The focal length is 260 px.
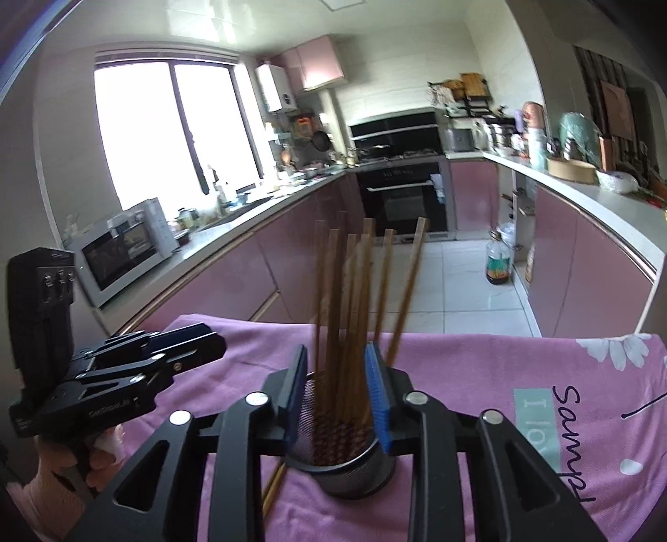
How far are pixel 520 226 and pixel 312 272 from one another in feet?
4.323

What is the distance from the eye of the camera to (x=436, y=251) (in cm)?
201.2

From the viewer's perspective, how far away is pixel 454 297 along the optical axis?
4.774ft

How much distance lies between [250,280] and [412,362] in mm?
865

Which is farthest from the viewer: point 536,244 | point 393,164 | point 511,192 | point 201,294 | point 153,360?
point 393,164

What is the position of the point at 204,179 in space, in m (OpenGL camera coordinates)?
(-0.889, 0.748, -1.473)

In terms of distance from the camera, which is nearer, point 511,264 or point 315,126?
point 511,264

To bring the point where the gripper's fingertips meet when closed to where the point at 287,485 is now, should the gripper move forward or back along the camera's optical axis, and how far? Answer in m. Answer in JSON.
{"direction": "forward", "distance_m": 0.058}

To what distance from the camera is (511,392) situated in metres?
0.203

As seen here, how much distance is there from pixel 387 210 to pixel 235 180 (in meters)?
1.314

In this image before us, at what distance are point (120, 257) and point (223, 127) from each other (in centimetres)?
157.4

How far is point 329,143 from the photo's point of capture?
2403 mm

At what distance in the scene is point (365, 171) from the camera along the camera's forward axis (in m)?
2.013

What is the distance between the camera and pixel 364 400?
0.156 m

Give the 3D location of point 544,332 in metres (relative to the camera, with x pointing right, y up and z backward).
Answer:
(0.944, -0.198, -0.858)

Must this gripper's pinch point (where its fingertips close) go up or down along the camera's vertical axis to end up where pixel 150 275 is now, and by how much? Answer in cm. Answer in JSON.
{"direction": "up", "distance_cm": 8.0}

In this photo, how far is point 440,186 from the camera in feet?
6.114

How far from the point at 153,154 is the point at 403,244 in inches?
83.48

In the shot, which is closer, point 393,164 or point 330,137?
point 393,164

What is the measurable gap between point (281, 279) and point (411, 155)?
1.599 m

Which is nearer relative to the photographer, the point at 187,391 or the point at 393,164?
the point at 187,391

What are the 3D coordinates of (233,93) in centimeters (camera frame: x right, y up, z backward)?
(-91.0, 175.3, -166.6)

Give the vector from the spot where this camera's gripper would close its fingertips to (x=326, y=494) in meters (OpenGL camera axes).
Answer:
(-0.009, -0.148, -0.045)

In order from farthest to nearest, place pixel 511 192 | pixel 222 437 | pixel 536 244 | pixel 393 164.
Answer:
pixel 393 164 > pixel 511 192 > pixel 536 244 > pixel 222 437

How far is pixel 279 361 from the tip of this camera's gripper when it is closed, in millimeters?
235

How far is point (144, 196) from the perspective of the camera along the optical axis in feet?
3.556

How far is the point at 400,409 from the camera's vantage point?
0.072 m
